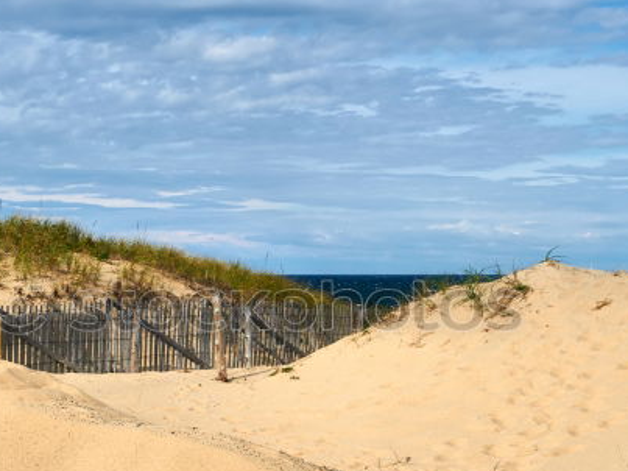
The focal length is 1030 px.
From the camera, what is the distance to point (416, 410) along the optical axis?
425 inches

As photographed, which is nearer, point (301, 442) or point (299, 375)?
point (301, 442)

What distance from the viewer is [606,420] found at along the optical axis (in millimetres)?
9482

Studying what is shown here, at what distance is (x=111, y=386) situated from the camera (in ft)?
41.8

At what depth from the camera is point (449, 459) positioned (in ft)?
29.5

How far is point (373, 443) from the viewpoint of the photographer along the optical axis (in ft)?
32.1

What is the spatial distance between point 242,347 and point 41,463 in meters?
9.74

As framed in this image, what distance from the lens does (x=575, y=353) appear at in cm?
1150

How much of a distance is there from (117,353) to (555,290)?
6.74 meters

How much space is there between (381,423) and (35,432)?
14.0ft

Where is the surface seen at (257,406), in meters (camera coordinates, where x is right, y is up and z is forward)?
(-0.65, -1.96, 11.72)

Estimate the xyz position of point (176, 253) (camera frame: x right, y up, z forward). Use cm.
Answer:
(-342, -46, 2562)

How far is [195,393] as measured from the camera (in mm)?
12421

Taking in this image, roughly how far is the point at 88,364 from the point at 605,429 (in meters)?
8.81

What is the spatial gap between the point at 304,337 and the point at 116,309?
377 centimetres

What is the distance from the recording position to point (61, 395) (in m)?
8.28

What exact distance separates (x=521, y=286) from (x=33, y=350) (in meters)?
7.17

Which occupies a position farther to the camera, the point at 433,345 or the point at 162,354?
the point at 162,354

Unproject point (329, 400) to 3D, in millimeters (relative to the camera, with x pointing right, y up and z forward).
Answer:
(174, -1882, 11715)

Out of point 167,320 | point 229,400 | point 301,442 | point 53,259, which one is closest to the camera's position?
point 301,442

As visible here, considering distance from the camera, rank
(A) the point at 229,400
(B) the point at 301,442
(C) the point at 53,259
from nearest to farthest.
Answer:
1. (B) the point at 301,442
2. (A) the point at 229,400
3. (C) the point at 53,259

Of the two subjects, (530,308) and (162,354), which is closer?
(530,308)

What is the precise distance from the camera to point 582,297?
42.2ft
